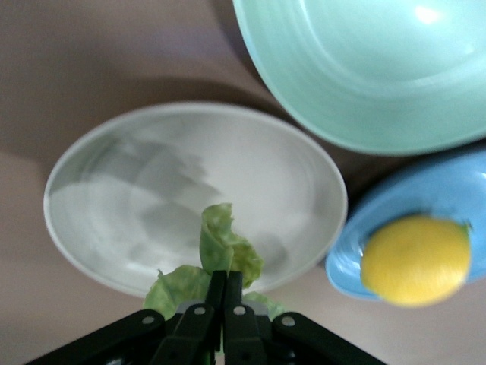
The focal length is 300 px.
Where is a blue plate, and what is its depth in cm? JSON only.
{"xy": [444, 186], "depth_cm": 21.0}
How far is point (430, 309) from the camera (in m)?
0.394
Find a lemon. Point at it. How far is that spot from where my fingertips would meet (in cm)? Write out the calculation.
Where the fingertips would meet: pixel (226, 297), depth ≈ 16.4 cm
Lemon: pixel (415, 261), depth ≈ 22.1 cm
Forward = object depth - fingertip depth = 22.1 - 16.4 = 5.7 cm
Right of the fingertips ≈ 13.9 cm
Down from the fingertips ≈ -0.5 cm
Distance = √(forward² + right² + down²) = √(5.7² + 13.9² + (-0.5)²) = 15.0 cm
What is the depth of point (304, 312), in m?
0.366
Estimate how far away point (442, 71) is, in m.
0.154
